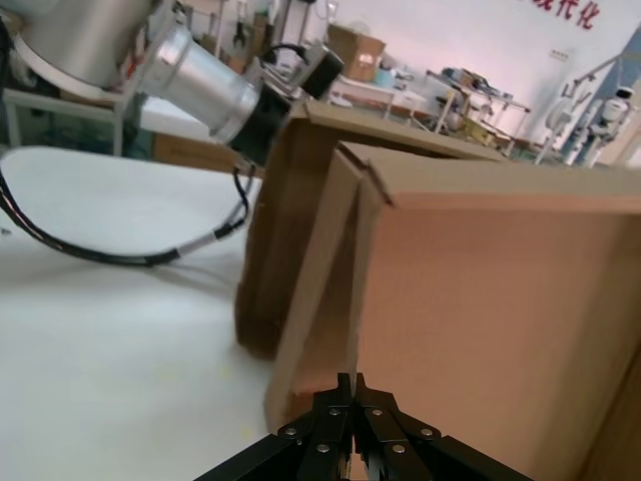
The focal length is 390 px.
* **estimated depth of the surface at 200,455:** 30 cm
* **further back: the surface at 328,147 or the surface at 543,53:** the surface at 543,53
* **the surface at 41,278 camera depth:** 40 cm
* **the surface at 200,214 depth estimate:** 59 cm
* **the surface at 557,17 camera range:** 495 cm
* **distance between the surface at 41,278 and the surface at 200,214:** 23 cm
